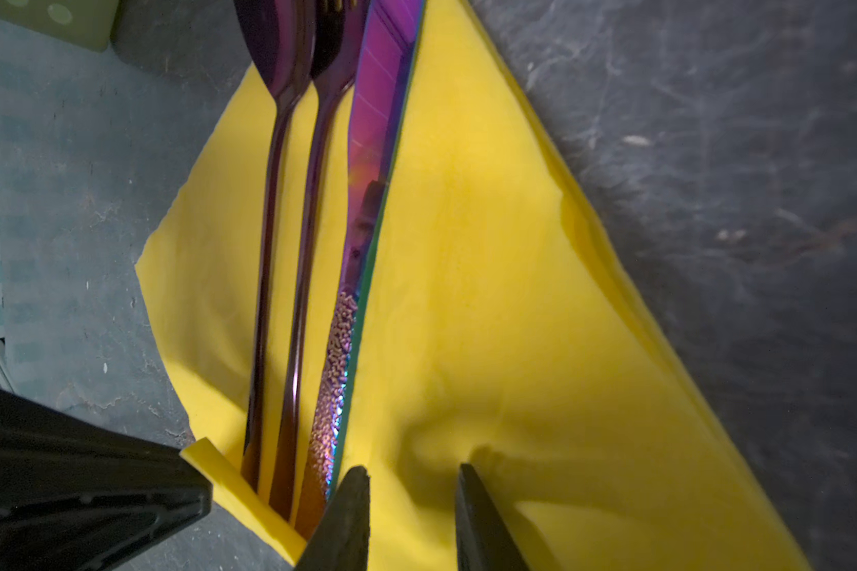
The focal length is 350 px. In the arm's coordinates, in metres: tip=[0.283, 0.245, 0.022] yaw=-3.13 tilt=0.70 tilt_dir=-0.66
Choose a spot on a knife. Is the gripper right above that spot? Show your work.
Knife: pixel (388, 54)
Spot straight below the gripper: (424, 475)
Offset right in the image ≈ -0.010 m
Offset up in the image ≈ 0.113 m
Image right, in the arm's axes = (cos(yaw), sin(yaw)) = (cos(-3.13), sin(-3.13)) = (-1.000, -0.012)
Image up, in the arm's axes = (-sin(yaw), cos(yaw)) = (0.012, -1.000)
Move = offset right × image right + offset up × image up = -0.010 × (-1.000, -0.012) + 0.113 × (0.012, -1.000) = (0.011, -0.113) m
Goal = tip + move = (0.283, 0.245) + (0.011, -0.113) = (0.294, 0.132) m
Distance to move = √(0.011² + (-0.113)²) = 0.114 m
Lined up (within 0.02 m)? 0.114 ≥ 0.02, so no
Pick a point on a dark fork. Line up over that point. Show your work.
Dark fork: pixel (330, 82)
Spot straight below the gripper: (424, 475)
Offset right in the image ≈ -0.033 m
Offset up in the image ≈ 0.113 m
Image right, in the arm's axes = (cos(yaw), sin(yaw)) = (cos(-3.13), sin(-3.13)) = (-1.000, -0.012)
Image up, in the arm's axes = (-sin(yaw), cos(yaw)) = (0.012, -1.000)
Move = offset right × image right + offset up × image up = -0.033 × (-1.000, -0.012) + 0.113 × (0.012, -1.000) = (0.034, -0.113) m
Goal = tip + move = (0.283, 0.245) + (0.034, -0.113) = (0.317, 0.132) m
Distance to move = √(0.034² + (-0.113)²) = 0.118 m
Lined up already (within 0.02 m)? 0.118 ≥ 0.02, so no
